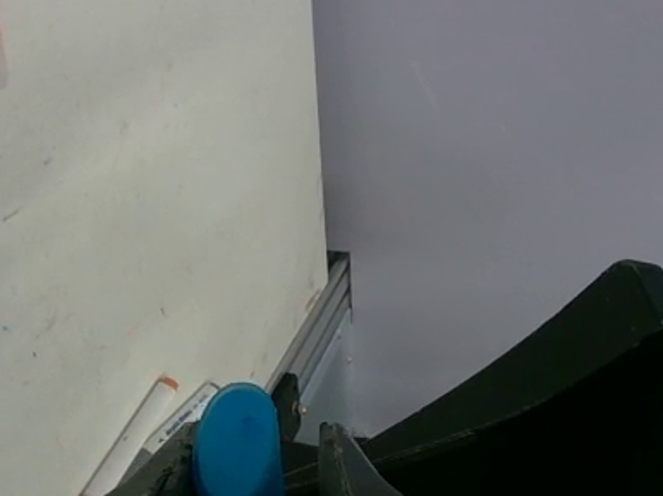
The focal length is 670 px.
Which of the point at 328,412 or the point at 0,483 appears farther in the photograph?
the point at 328,412

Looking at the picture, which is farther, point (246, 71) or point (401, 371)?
point (401, 371)

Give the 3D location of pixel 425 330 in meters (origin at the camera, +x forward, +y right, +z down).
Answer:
(0.805, 0.112, 0.100)

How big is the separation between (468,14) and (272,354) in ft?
1.154

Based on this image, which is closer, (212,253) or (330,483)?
(330,483)

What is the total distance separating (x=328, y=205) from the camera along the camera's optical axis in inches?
29.77

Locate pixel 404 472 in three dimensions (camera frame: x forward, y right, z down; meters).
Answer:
(0.163, 0.018, 0.056)

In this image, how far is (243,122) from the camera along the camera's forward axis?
50.3cm

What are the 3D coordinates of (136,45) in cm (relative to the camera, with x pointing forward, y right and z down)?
(36.6, -10.5, -10.8)

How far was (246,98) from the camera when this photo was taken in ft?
1.650

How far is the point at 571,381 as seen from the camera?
14.9cm

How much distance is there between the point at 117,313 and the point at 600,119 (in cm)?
47.6

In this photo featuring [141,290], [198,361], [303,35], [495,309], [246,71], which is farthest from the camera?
[495,309]

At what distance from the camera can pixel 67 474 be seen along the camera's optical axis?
336 mm

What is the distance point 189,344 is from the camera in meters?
0.451

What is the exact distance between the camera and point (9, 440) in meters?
0.292

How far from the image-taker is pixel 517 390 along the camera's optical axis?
15.8cm

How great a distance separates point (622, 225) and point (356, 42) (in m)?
0.317

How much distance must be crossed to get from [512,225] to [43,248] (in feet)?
1.686

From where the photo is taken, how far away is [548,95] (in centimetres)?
63.6

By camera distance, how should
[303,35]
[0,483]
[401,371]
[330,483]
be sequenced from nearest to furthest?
[330,483] → [0,483] → [303,35] → [401,371]

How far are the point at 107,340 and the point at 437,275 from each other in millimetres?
468

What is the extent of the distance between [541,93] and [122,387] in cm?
46.3
